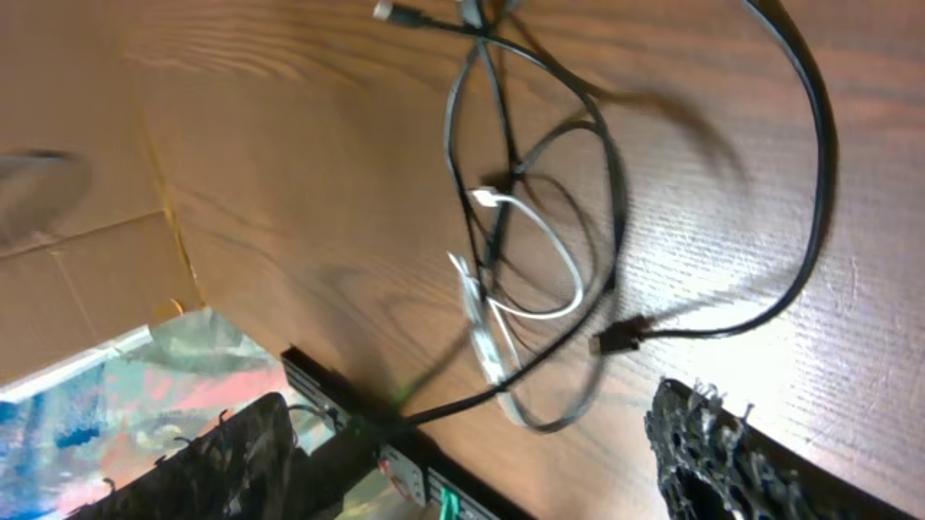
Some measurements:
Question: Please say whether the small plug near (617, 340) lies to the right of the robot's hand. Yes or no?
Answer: Yes.

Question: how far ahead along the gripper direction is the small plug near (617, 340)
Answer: About 0.183 m.

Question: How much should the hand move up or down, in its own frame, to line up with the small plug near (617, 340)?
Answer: 0.103 m down.

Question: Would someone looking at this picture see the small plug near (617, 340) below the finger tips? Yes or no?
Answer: No.

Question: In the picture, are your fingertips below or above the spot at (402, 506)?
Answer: Above.

